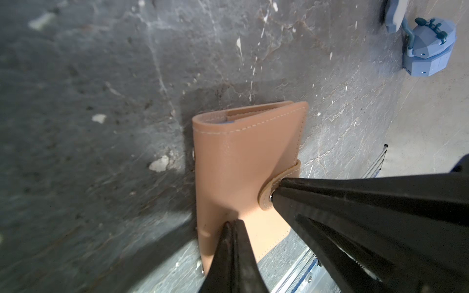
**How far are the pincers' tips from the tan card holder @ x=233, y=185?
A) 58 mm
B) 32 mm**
B) 32 mm

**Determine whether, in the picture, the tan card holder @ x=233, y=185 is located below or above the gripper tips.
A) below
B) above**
B) above

